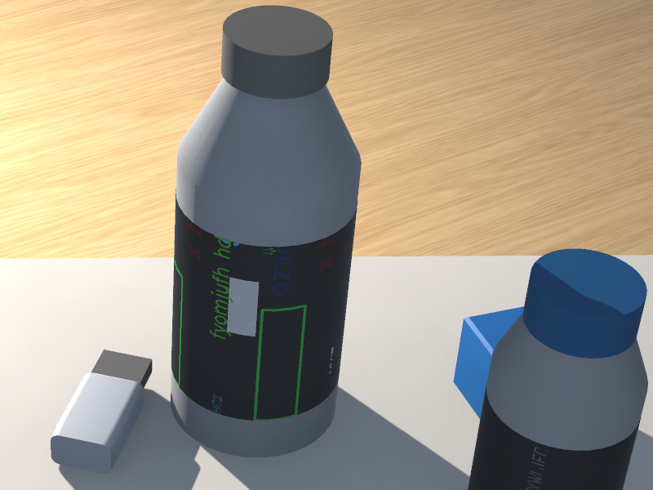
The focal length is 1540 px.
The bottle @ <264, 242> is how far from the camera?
About 16.8 inches.
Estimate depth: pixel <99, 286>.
About 21.2 inches.
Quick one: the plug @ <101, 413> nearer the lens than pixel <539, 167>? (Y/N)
Y.
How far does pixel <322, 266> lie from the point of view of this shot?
About 17.3 inches.
